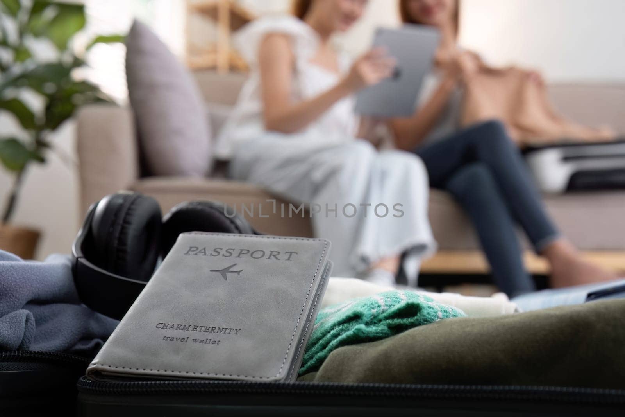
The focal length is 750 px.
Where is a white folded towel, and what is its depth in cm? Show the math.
Position in the image: (447, 298)
Endpoints: (327, 288), (516, 307)
Apparent size = sqrt((516 - 327)^2 + (307 - 288)^2) = 190 px
True size ≈ 15.6 cm
Depth = focal length * true size / apparent size = 750 * 15.6 / 190 = 61.6 cm
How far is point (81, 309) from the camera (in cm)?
58.9
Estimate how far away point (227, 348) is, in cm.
48.9
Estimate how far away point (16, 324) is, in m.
0.52
